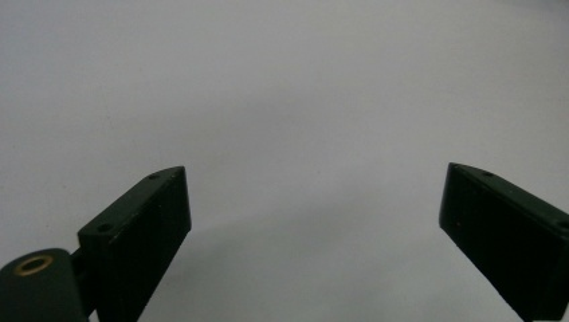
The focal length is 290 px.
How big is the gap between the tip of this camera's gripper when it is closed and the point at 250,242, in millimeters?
42

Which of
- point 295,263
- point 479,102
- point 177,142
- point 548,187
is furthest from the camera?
point 479,102

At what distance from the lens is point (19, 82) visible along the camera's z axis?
0.509ft

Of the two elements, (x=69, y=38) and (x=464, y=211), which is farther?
(x=69, y=38)

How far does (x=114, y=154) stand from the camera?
0.466ft

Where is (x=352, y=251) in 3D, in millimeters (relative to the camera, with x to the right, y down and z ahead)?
(32, 42, 136)

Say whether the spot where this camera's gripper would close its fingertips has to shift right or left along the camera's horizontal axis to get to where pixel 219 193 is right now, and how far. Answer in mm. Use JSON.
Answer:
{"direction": "left", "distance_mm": 41}

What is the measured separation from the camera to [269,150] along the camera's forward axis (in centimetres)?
15.7

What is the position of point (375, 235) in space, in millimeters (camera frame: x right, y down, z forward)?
(44, 36, 142)

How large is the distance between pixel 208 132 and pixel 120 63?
7.3 cm

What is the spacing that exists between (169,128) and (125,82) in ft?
0.139

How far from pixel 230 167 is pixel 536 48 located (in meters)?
0.289

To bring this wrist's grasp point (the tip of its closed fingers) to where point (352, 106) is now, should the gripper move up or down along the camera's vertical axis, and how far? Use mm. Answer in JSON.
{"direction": "up", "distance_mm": 42}

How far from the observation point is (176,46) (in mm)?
188

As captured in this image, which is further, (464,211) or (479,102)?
(479,102)

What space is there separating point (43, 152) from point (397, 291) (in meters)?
0.176

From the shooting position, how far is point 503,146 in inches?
7.30

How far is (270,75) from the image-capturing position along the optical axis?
0.611 feet

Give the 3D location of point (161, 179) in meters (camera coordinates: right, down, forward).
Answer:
(-0.036, 0.005, 0.084)

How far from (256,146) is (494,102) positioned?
0.175 meters

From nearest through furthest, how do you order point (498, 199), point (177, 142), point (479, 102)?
point (498, 199) → point (177, 142) → point (479, 102)

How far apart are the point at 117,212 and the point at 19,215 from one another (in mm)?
90

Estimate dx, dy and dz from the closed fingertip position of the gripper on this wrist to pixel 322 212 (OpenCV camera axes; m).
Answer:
(0.009, 0.018, 0.030)

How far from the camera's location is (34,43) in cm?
17.1

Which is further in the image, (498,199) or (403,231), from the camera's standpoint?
(403,231)

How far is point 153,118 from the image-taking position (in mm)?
156

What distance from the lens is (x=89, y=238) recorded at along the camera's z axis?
2.33 inches
